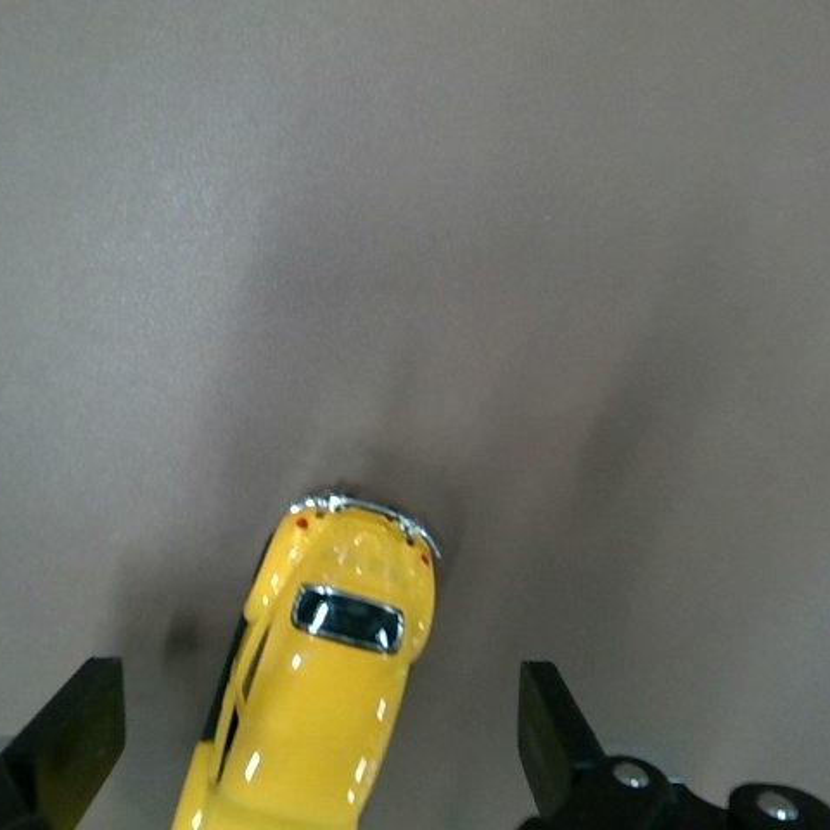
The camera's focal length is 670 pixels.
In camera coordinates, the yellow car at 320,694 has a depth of thirteen centimetres.
